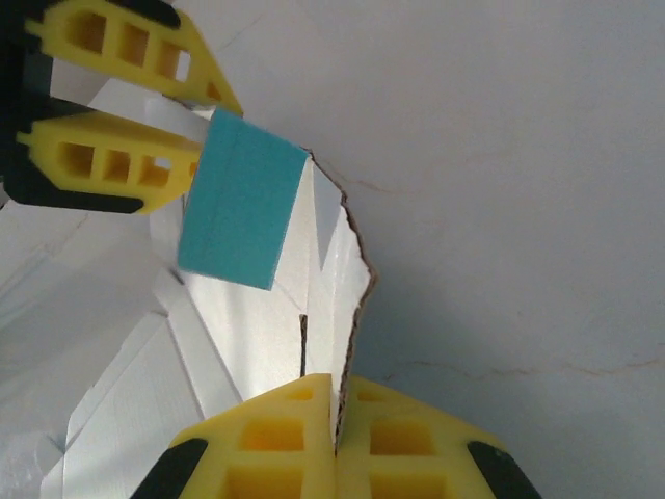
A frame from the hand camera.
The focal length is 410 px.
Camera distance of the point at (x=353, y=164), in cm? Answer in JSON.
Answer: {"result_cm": 27.0}
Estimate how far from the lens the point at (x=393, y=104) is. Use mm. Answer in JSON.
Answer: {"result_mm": 272}
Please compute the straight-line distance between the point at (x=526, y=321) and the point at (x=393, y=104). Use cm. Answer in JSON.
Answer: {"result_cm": 16.4}
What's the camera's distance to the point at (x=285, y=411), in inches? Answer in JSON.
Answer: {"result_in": 2.9}
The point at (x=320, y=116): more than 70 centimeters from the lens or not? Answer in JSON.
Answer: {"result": false}
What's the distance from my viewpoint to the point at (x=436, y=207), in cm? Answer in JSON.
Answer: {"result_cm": 22.8}
